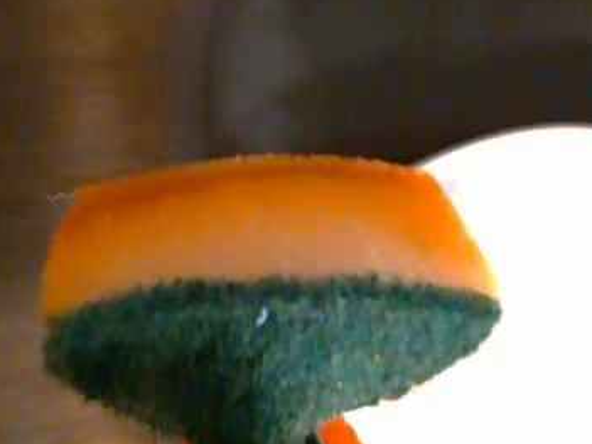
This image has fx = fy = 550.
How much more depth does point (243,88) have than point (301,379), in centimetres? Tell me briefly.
About 8 cm.
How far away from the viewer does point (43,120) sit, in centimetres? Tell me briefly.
Roughly 13 cm.
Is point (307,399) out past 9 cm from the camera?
No.
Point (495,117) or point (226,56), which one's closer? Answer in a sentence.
Point (226,56) sits closer.
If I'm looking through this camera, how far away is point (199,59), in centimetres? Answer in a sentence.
The depth is 14 cm.
